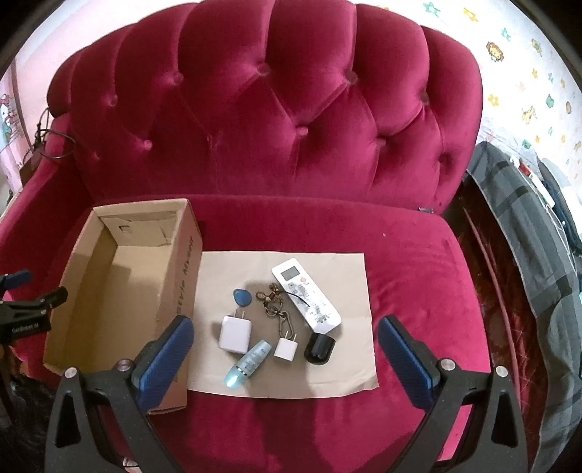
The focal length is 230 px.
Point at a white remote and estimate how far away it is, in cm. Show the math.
Pixel: (305, 295)
Edge pixels: (294, 304), (318, 287)
Span in pixels = √((318 − 294)² + (304 − 287)²) = 29 px
Real span ≈ 4.7 cm
Distance = focal length × real span ÷ span in pixels = 230 × 4.7 ÷ 29 = 37.3 cm
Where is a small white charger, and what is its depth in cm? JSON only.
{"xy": [284, 348], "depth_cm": 29.7}
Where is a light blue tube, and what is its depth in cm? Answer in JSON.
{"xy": [247, 367], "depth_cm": 28.0}
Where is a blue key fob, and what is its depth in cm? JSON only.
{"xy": [243, 297], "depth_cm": 35.8}
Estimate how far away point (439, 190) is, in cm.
48.0
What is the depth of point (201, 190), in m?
0.508
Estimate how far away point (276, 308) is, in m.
0.352
